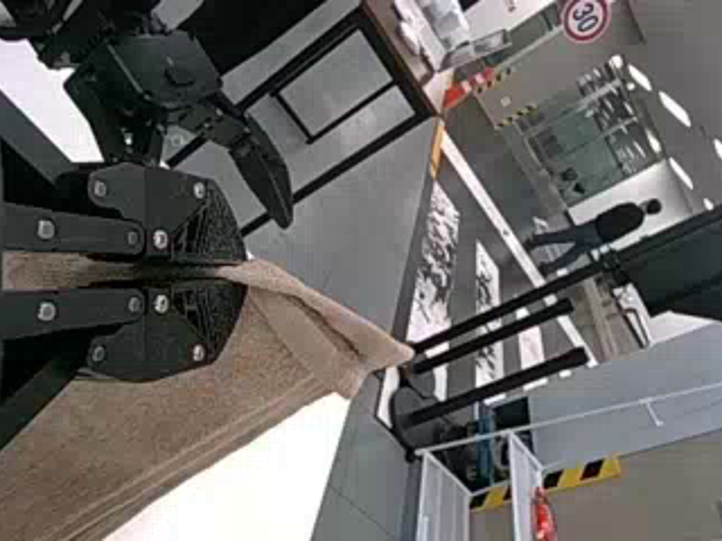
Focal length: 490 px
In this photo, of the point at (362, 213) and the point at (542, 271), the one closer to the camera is the point at (362, 213).
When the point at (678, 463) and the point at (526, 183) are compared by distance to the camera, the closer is the point at (678, 463).
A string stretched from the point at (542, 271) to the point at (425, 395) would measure 439 cm.
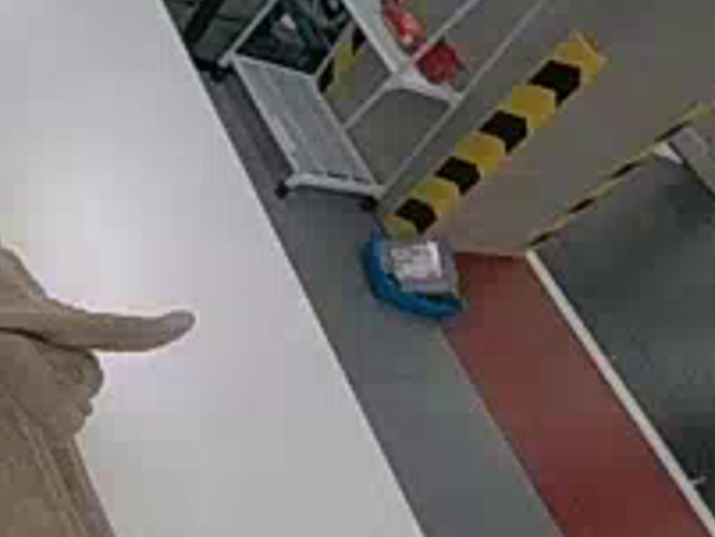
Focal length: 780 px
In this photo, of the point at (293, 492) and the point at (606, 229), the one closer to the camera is the point at (293, 492).
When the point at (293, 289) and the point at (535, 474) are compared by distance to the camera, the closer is the point at (293, 289).
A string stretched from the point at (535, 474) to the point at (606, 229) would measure 218 cm.
